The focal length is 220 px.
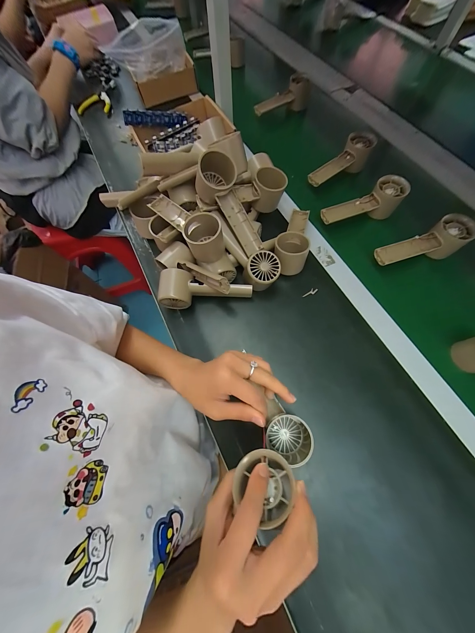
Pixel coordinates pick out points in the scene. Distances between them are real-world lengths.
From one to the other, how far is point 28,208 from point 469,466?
126.8 centimetres

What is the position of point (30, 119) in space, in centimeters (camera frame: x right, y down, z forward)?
(-50.5, -48.0, 53.8)

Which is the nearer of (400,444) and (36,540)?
(36,540)

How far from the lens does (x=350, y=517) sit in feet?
0.931

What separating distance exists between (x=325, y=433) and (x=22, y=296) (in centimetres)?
39.1

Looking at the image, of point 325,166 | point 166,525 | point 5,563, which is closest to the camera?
point 5,563

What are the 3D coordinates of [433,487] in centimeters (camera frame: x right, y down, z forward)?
(26.0, 22.6, 29.2)

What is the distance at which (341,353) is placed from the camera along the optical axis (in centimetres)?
35.2

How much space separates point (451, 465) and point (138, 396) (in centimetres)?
41.2

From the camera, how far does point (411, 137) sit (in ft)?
1.842

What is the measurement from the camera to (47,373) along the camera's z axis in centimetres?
16.5

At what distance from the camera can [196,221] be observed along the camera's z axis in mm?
347

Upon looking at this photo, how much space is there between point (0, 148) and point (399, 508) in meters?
1.114

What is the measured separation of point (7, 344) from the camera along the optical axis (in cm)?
15.3

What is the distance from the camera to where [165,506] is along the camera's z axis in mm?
215

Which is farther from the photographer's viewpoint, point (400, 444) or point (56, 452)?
point (400, 444)

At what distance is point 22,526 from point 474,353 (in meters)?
0.508

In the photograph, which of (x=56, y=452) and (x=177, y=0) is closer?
(x=56, y=452)

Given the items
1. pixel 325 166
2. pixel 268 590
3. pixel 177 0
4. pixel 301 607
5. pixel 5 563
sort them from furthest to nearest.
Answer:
pixel 177 0 → pixel 325 166 → pixel 301 607 → pixel 268 590 → pixel 5 563

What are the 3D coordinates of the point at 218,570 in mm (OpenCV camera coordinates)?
(-14, 179, 155)

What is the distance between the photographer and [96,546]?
15.1 centimetres

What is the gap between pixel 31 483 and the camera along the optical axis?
0.132 meters

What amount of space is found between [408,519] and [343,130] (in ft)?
2.955
